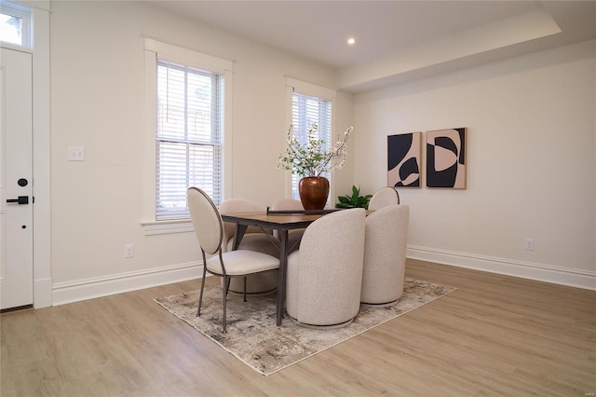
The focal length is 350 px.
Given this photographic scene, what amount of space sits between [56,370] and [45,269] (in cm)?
129

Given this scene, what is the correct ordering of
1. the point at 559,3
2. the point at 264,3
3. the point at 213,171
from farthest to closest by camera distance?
the point at 213,171
the point at 264,3
the point at 559,3

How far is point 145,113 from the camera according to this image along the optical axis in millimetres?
3344

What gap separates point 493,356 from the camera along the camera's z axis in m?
2.03

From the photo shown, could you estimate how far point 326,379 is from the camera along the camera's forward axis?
177 cm

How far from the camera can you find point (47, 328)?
93.5 inches

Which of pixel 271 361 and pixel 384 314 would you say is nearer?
pixel 271 361

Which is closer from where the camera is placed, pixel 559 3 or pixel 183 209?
pixel 559 3

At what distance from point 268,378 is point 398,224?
59.7 inches

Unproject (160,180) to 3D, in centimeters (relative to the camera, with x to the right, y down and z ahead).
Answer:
(-138, -18, 351)

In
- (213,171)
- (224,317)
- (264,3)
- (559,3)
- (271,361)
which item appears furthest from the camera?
(213,171)

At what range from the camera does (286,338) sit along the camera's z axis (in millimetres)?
2213

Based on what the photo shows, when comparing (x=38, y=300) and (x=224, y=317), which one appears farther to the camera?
(x=38, y=300)

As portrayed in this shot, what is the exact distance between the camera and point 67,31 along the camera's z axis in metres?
2.90

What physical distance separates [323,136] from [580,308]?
3586 millimetres

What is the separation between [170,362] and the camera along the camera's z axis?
192 cm

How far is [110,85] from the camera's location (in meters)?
3.14

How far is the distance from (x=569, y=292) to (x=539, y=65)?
2.37 metres

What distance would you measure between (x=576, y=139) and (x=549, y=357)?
2565 mm

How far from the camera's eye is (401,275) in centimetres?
289

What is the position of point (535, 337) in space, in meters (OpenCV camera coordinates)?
(1.55, 0.91, 2.29)

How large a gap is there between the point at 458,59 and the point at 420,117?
94 centimetres

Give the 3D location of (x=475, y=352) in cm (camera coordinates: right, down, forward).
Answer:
(105, 91, 207)
